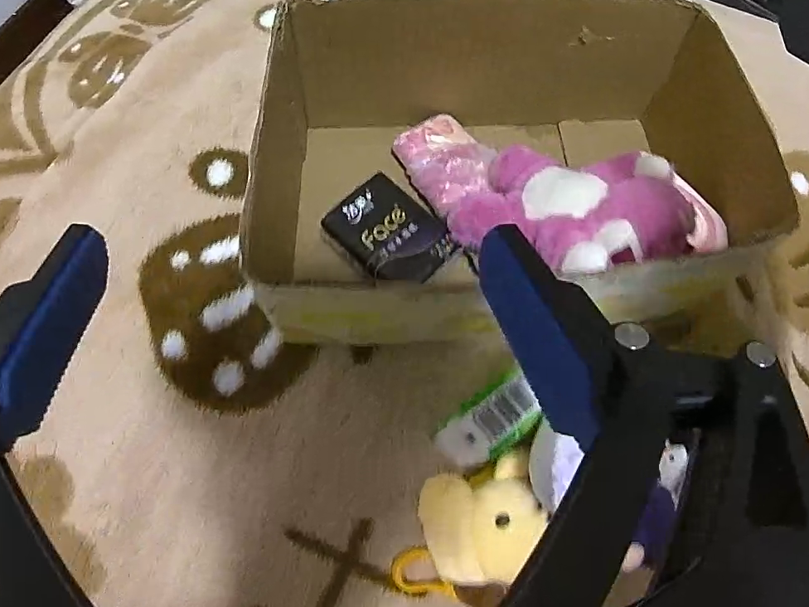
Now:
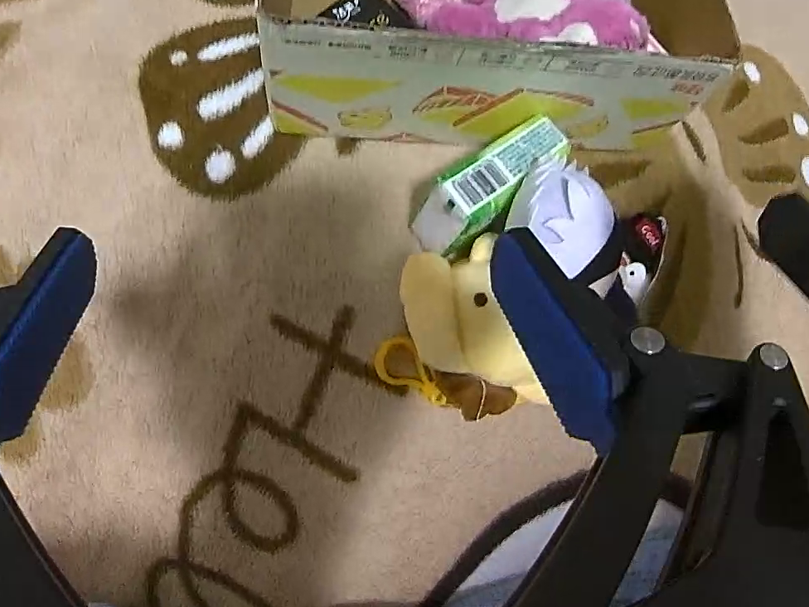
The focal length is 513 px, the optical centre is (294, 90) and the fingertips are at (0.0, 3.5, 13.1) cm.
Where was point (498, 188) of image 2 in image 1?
[522, 414]
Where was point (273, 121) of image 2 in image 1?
[281, 333]
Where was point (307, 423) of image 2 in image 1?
out of view
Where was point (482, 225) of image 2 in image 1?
[506, 447]
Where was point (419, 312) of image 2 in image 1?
[438, 531]
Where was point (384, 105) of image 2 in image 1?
[399, 327]
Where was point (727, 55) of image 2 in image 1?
[781, 221]
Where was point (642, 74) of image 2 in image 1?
[689, 268]
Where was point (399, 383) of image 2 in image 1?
[418, 588]
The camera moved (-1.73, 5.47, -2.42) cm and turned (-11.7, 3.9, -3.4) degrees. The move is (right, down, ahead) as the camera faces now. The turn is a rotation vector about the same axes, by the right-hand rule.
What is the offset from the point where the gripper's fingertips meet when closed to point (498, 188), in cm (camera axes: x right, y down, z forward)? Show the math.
Same point in image 1: (522, 414)
Lens distortion: too large to triangulate
Depth by eye ≈ 21.2 cm
Right of the camera ≈ 9.0 cm
Down from the camera ≈ 4.4 cm
From the fingertips = (right, down, depth) − fingertips = (9.0, 4.4, 21.2) − (0.0, 3.5, 13.1) = (9.0, 0.9, 8.1) cm
Between the fingers? no
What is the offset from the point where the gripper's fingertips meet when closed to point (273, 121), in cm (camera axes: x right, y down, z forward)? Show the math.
Same point in image 1: (281, 333)
Lens distortion: too large to triangulate
Depth by eye ≈ 27.8 cm
Right of the camera = (x − centre x) × depth ÷ focal length = (273 − 294) × 27.8 ÷ 513 = -1.1 cm
Down from the camera = (y − centre y) × depth ÷ focal length = (121 − 90) × 27.8 ÷ 513 = 1.7 cm
From the fingertips = (right, down, depth) − fingertips = (-1.1, 1.7, 27.8) − (0.0, 3.5, 13.1) = (-1.1, -1.8, 14.7) cm
Between the fingers? no
